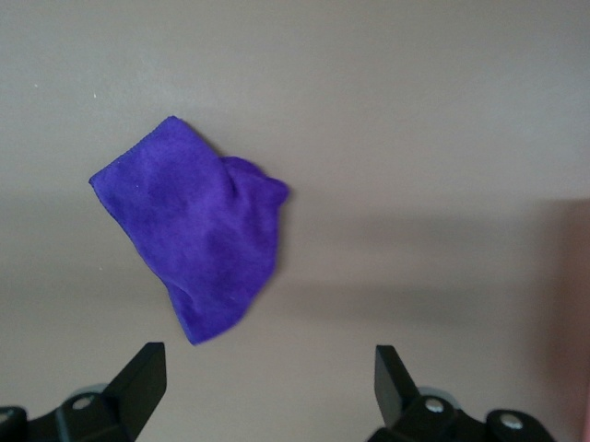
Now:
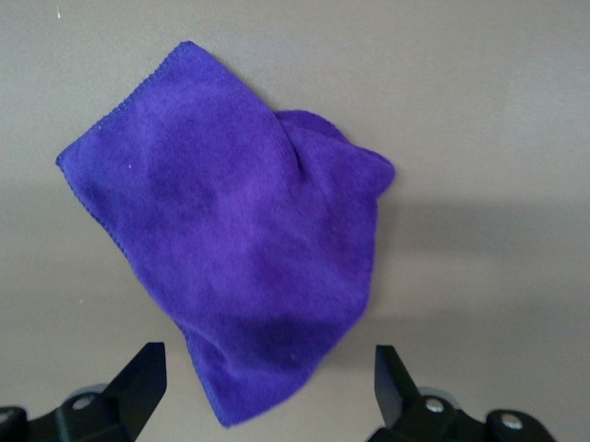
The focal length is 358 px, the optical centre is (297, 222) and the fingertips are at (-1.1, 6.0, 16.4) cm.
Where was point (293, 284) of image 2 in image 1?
[231, 254]
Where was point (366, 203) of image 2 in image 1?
[270, 209]
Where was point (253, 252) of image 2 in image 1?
[208, 235]
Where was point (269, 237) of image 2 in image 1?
[216, 227]
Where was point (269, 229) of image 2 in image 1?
[216, 223]
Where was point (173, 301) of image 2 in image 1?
[161, 266]
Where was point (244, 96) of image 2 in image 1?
[204, 149]
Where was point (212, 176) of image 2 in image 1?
[185, 193]
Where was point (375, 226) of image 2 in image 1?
[277, 222]
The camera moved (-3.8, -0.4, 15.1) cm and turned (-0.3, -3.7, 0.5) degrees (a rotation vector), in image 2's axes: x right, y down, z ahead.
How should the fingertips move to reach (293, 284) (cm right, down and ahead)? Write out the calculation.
Match in image 1: (231, 254)
Lens distortion: small
Corrected for the turn = (231, 254) rotated by (0.3, 3.7, -0.5) degrees = (255, 252)
Shift in x = 255 − 293 = -38 px
Pixels from centre = 255 − 297 = -42 px
Depth = (focal length × move right − pixels from centre × move ahead) / shift = (358 × (-3.8) − (-42) × 15.1) / (-38) = (-1360.4 − (-634.2)) / (-38) = -726.2 / (-38) = 19.1 cm
Right of the camera = (x − centre x) × depth / focal length = (293 − 297) × 19.1 / 358 = -0.2 cm
Down from the camera = (y − centre y) × depth / focal length = (284 − 222) × 19.1 / 358 = 3.3 cm
From the fingertips = (right, down, depth) − fingertips = (-0.2, 3.3, 19.1) − (-1.1, 6.0, 16.4) = (0.9, -2.7, 2.7) cm
Would the fingertips close on that exact spot? no
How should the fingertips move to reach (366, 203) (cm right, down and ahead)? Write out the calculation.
Match in image 1: (270, 209)
Lens distortion: small
Corrected for the turn = (270, 209) rotated by (0.3, 3.7, -0.5) degrees = (293, 207)
Shift in x = 293 − 366 = -73 px
Pixels from centre = 293 − 297 = -4 px
Depth = (focal length × move right − pixels from centre × move ahead) / shift = (358 × (-3.8) − (-4) × 15.1) / (-73) = (-1360.4 − (-60.4)) / (-73) = -1300 / (-73) = 17.8 cm
Right of the camera = (x − centre x) × depth / focal length = (366 − 297) × 17.8 / 358 = 3.4 cm
Down from the camera = (y − centre y) × depth / focal length = (203 − 222) × 17.8 / 358 = -0.9 cm
From the fingertips = (right, down, depth) − fingertips = (3.4, -0.9, 17.8) − (-1.1, 6.0, 16.4) = (4.5, -6.9, 1.4) cm
Would the fingertips close on that exact spot? no
